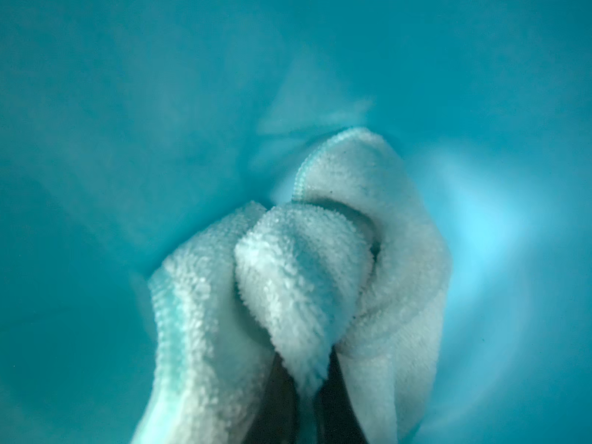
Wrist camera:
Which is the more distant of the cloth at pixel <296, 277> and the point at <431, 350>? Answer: the point at <431, 350>
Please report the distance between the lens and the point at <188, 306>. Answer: 0.086 meters
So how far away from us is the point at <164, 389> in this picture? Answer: 0.081 meters
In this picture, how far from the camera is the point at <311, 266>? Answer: 0.082 meters
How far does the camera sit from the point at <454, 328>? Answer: 0.113 meters
